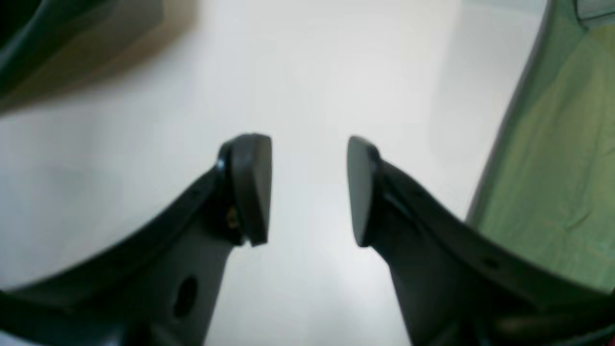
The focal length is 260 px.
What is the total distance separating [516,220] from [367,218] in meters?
0.305

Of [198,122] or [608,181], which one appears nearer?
[198,122]

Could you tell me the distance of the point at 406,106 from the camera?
26.1 centimetres

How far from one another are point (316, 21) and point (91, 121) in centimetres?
19.7

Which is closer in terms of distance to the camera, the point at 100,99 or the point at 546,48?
the point at 100,99

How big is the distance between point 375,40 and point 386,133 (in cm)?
8.8

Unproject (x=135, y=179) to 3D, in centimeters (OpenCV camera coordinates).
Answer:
(-13.3, 0.5, 20.1)

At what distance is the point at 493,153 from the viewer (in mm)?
290

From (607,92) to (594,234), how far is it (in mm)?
183

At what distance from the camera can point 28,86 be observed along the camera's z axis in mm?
179

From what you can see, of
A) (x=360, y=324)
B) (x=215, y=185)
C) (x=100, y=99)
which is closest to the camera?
(x=215, y=185)

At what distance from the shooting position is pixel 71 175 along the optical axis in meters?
0.190

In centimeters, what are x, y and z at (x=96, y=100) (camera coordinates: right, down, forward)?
(-15.5, -5.4, 19.1)

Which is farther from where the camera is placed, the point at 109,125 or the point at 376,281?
the point at 376,281

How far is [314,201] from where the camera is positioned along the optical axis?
243 mm

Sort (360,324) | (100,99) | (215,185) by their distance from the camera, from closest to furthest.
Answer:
(215,185) < (100,99) < (360,324)

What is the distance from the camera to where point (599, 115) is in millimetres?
321

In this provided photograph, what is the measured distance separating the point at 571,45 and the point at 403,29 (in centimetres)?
22.1

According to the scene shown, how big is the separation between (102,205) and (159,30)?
0.139 metres

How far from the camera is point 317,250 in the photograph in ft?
0.811

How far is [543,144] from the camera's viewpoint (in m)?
0.299

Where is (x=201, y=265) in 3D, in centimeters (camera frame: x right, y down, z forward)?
(-3.2, 2.7, 7.7)

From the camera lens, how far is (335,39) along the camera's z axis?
23.8 cm
